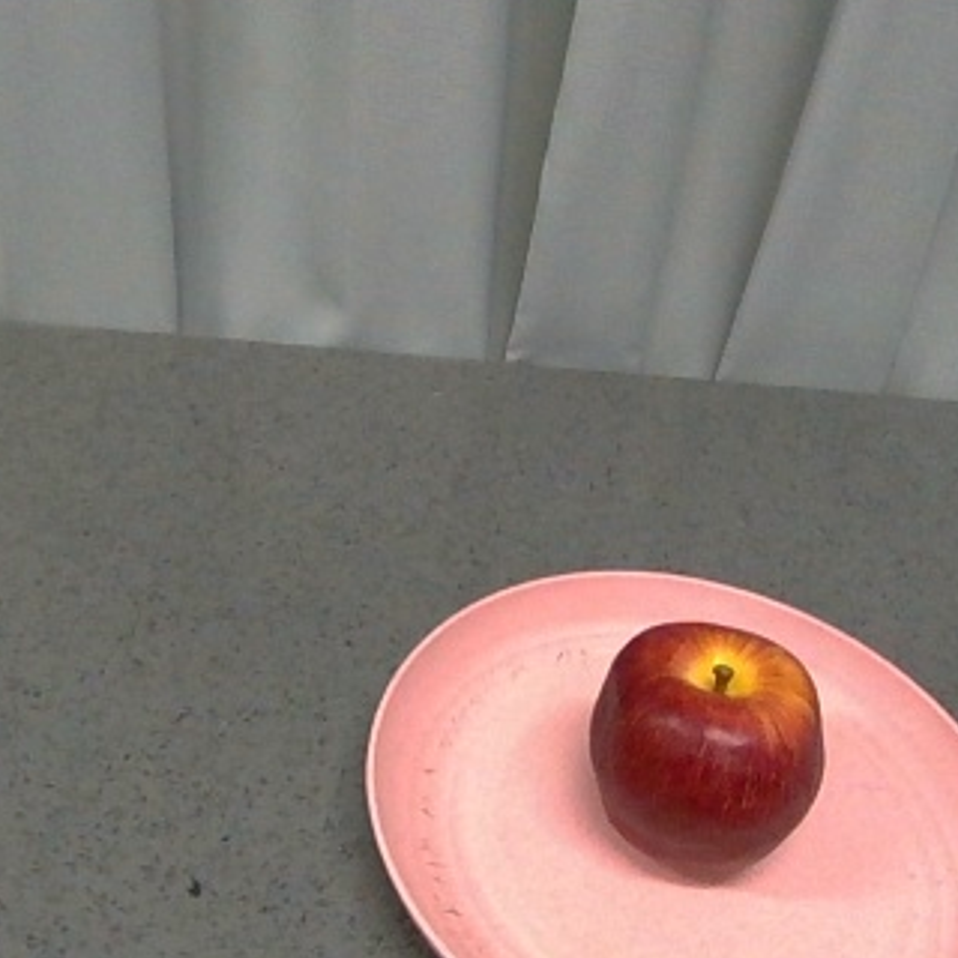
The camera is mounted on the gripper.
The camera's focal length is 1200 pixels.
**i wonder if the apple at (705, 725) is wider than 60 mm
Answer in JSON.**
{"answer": true}

